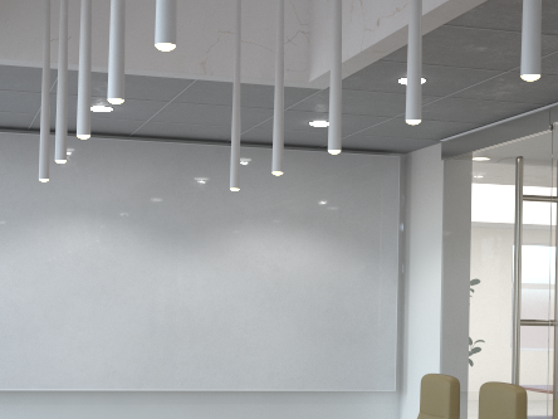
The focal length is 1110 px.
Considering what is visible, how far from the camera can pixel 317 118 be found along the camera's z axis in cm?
1005

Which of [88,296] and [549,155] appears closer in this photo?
[549,155]

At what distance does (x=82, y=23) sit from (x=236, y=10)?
251 cm

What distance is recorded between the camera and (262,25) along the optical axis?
8353 mm

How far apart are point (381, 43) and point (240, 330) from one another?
15.4 feet

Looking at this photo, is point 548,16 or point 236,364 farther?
point 236,364

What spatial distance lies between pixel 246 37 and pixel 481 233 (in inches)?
127

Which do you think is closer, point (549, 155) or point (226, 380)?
point (549, 155)

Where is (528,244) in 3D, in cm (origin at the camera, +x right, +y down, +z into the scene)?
(210, 30, 949)

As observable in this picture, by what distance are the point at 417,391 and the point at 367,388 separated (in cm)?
52

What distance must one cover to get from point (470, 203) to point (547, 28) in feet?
12.6

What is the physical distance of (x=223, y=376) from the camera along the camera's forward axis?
11110 millimetres

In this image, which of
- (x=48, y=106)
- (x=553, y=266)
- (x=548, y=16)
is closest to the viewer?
(x=548, y=16)

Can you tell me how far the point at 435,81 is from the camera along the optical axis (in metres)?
8.39

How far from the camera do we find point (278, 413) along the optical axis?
37.6 ft

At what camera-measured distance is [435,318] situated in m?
11.2

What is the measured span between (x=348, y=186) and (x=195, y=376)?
254 centimetres

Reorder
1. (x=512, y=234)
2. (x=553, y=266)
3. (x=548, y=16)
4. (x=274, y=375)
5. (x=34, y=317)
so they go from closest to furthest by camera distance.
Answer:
(x=548, y=16) → (x=553, y=266) → (x=512, y=234) → (x=34, y=317) → (x=274, y=375)

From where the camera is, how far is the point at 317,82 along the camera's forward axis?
843 centimetres

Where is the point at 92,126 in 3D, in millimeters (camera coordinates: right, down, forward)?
(-1774, -784, 10621)

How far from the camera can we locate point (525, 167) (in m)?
9.62

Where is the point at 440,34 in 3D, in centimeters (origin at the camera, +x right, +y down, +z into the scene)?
(99, -107, 702)

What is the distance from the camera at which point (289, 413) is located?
37.7 ft
